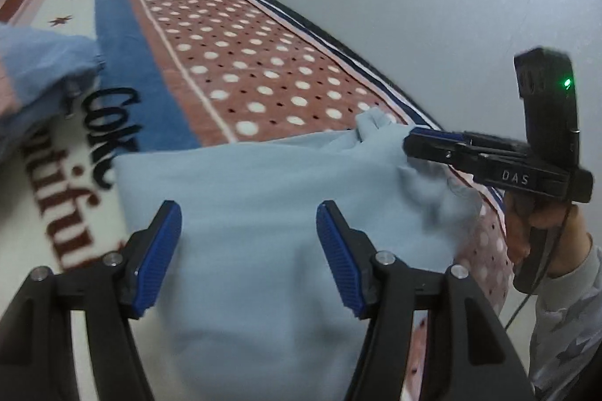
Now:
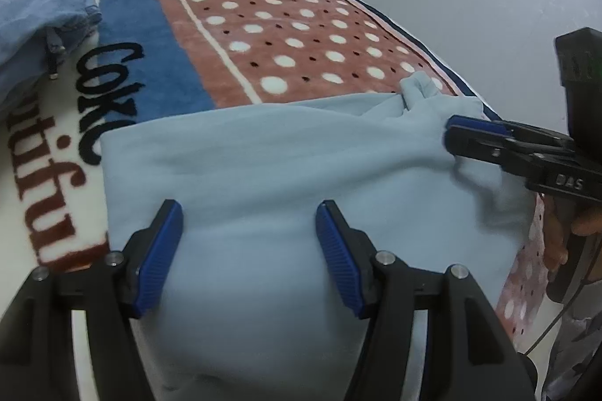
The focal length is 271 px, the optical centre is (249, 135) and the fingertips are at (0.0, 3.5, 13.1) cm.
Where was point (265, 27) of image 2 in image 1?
[241, 76]
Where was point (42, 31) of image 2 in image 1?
[64, 79]
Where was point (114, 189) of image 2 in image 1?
[129, 202]
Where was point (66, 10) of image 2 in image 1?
[82, 62]
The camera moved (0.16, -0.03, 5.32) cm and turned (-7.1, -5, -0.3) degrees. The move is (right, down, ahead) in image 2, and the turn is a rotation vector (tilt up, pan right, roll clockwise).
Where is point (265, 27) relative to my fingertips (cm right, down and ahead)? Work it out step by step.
Match in image 1: (241, 76)
Lens distortion: too large to triangulate
Depth ≈ 27.5 cm
Right of the camera ≈ 1.7 cm
Down from the camera ≈ -11.6 cm
From the fingertips = (right, down, depth) - fingertips = (1.7, -11.6, 27.5) - (0.0, 3.5, 13.1) = (1.7, -15.1, 14.4) cm
Would the fingertips close on that exact spot? no
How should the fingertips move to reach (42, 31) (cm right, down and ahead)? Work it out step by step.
Match in image 1: (64, 79)
Lens distortion: too large to triangulate
Depth ≈ 12.7 cm
Right of the camera ≈ -13.4 cm
Down from the camera ≈ -6.7 cm
From the fingertips = (right, down, depth) - fingertips = (-13.4, -6.7, 12.7) - (0.0, 3.5, 13.1) = (-13.4, -10.2, -0.4) cm
Would the fingertips close on that exact spot? no
